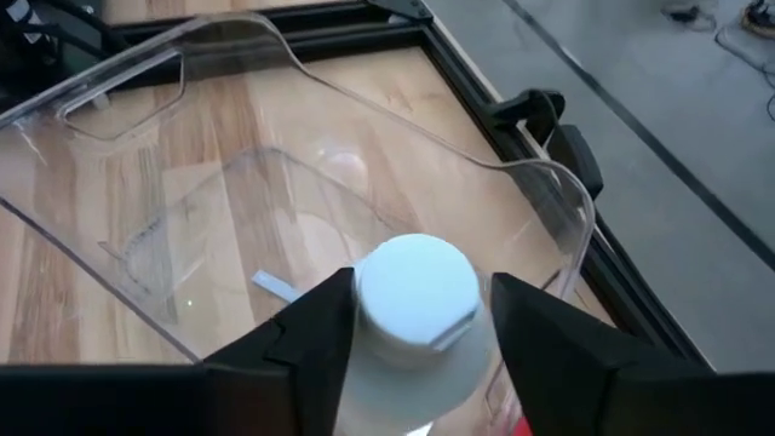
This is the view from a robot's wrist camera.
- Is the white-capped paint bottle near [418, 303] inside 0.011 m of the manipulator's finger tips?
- No.
